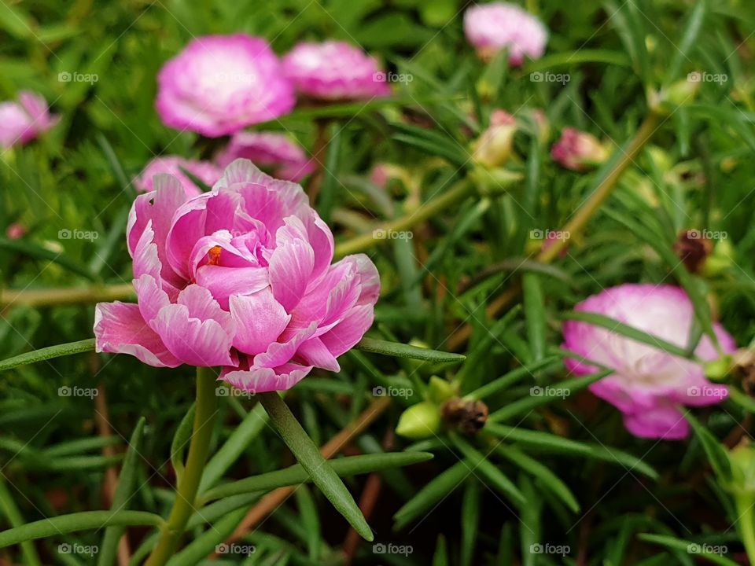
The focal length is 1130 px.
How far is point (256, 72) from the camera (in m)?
0.268
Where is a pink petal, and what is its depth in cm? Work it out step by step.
Position in the image: (129, 335)
Edges: (94, 311), (176, 366)
Apparent size = √((176 − 94)² + (366 − 311)²) = 99 px
True size ≈ 1.2 cm
Distance from the camera = focal length × true size / apparent size = 1130 × 1.2 / 99 = 13.7 cm
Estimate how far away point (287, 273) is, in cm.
14.1
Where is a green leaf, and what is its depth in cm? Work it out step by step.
Position in the image: (303, 477)
Edges: (204, 493), (429, 453)
Apparent size = √((429 − 204)² + (493 − 453)²) = 229 px
True size ≈ 3.1 cm
Distance from the camera = focal length × true size / apparent size = 1130 × 3.1 / 229 = 15.3 cm
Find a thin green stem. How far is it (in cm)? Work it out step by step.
Position in the image: (407, 219)
Edges: (336, 255), (473, 185)
Apparent size = √((473 − 336)² + (255 − 185)²) = 154 px
True size ≈ 3.0 cm
Distance from the camera = focal length × true size / apparent size = 1130 × 3.0 / 154 = 22.0 cm
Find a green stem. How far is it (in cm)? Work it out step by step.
Position in the image: (603, 187)
Edges: (545, 262), (658, 115)
Apparent size = √((658 − 545)² + (262 − 115)²) = 185 px
True size ≈ 3.5 cm
Distance from the camera = focal length × true size / apparent size = 1130 × 3.5 / 185 = 21.4 cm
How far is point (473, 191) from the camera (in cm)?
21.6
